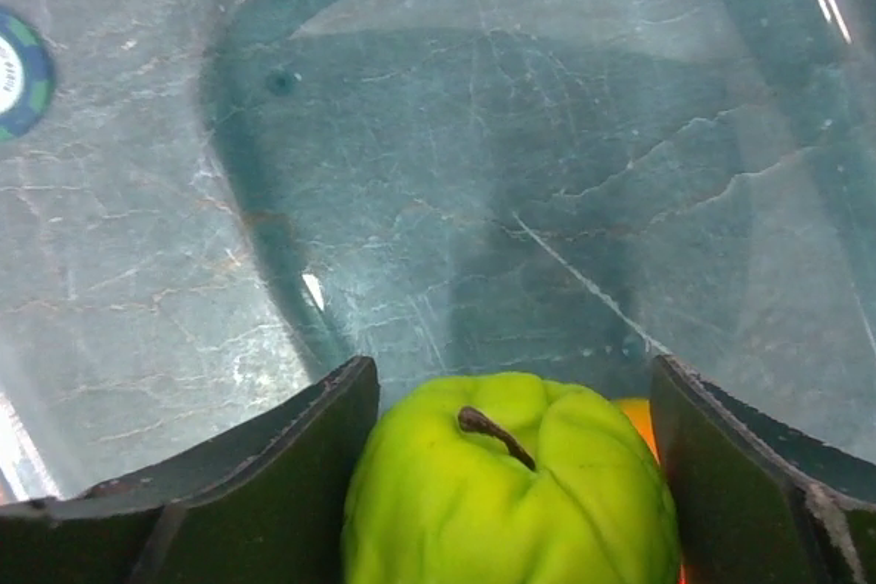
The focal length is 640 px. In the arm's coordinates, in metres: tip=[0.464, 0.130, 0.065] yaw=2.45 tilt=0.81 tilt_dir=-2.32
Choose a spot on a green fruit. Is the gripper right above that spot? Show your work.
Green fruit: pixel (511, 550)
Where the gripper would land: (514, 368)
Gap right in the image ≈ -0.003 m
Gap up in the image ≈ -0.015 m
Image right, in the arm's axes = (cos(yaw), sin(yaw)) = (cos(2.45), sin(2.45)) = (-0.770, 0.638)
Image up, in the arm's axes = (-sin(yaw), cos(yaw)) = (-0.638, -0.770)
Move = gap right * image right + gap up * image up = -0.003 * (-0.770, 0.638) + (-0.015) * (-0.638, -0.770) = (0.012, 0.010) m
Goal = tip + move = (0.464, 0.130) + (0.012, 0.010) = (0.476, 0.140) m
Distance to move = sqrt(0.012^2 + 0.010^2) = 0.016 m
Lined up (within 0.02 m)? 0.016 < 0.02, so yes
